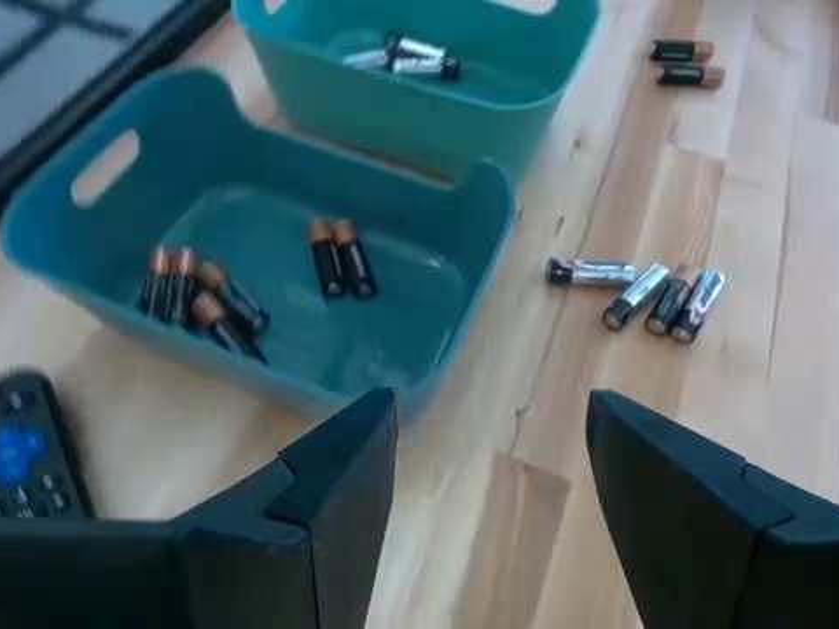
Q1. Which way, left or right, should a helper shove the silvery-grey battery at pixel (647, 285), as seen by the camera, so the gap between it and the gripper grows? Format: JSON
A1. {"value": "right"}

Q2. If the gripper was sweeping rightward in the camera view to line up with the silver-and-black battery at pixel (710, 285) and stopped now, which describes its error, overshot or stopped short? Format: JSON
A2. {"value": "stopped short"}

